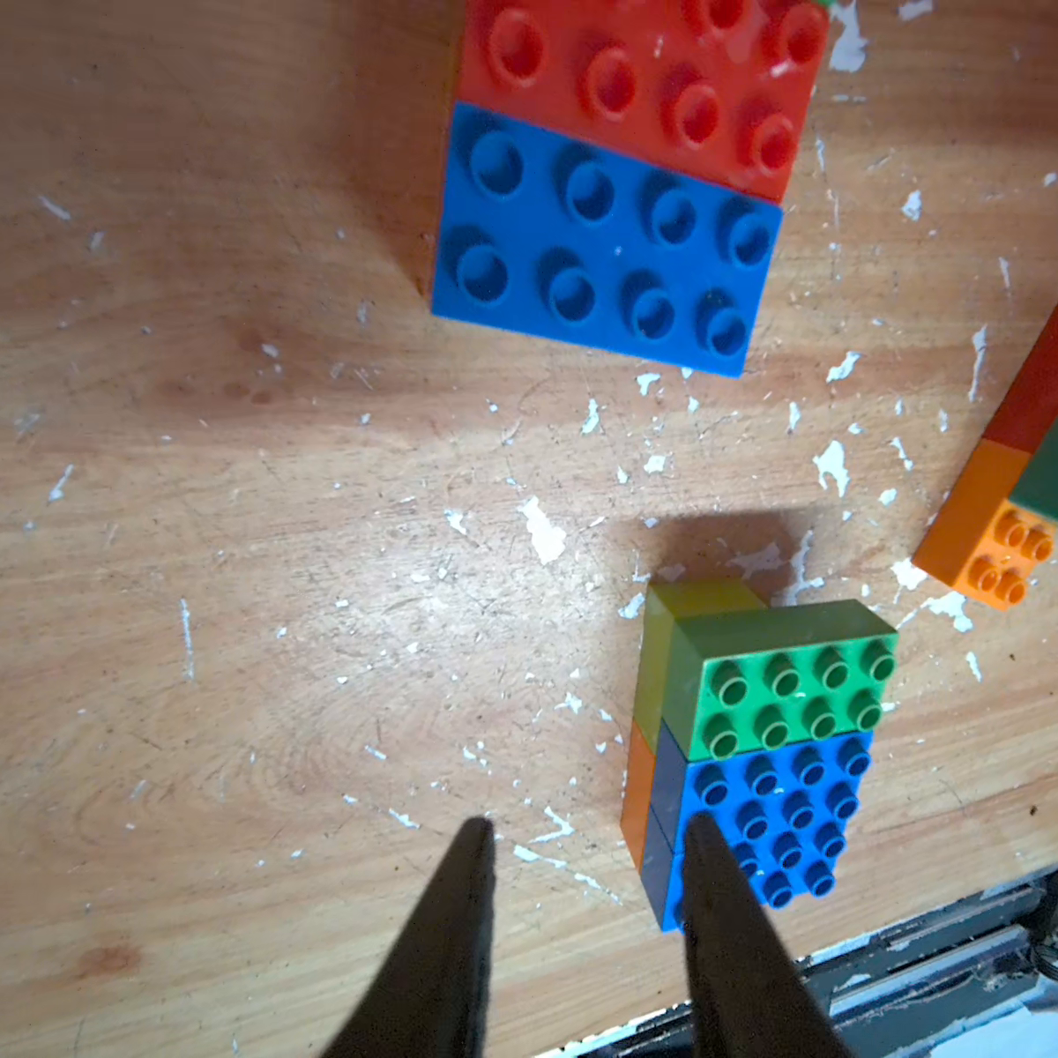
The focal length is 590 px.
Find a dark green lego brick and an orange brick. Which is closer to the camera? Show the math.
Dark green lego brick: pixel (775, 677), depth ≈ 15.7 cm
Orange brick: pixel (987, 545), depth ≈ 20.1 cm
Depths: 15.7 < 20.1
Closer to the camera: dark green lego brick
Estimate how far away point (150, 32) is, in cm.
10.9
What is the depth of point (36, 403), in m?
0.123
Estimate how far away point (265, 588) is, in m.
0.151
